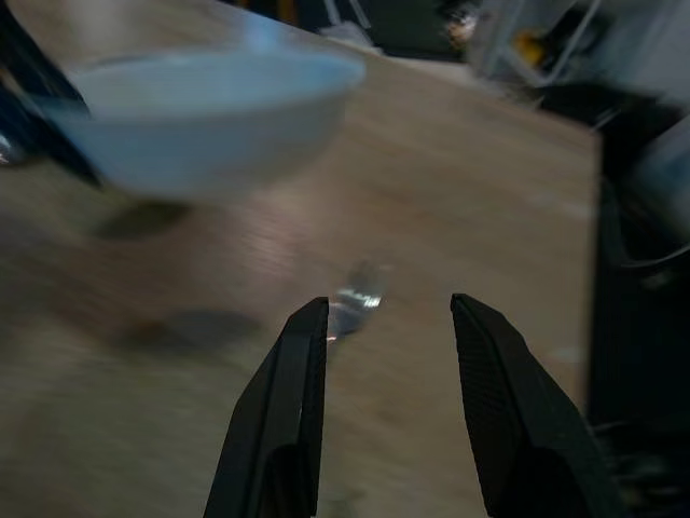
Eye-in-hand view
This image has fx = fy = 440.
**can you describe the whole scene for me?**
a dim, blurry view looks past two black gripper fingers at a light wooden table. a metal fork lies on the table, and a pale bowl is held up by another dark gripper at the upper left. the background past the table edge is dark and cluttered.

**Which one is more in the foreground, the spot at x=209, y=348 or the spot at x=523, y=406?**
spot at x=523, y=406

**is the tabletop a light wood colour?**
yes, it's light wood

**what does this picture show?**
it's a blurry gripper's-eye view of a wooden table with a fork on it and a pale bowl off to the upper left.

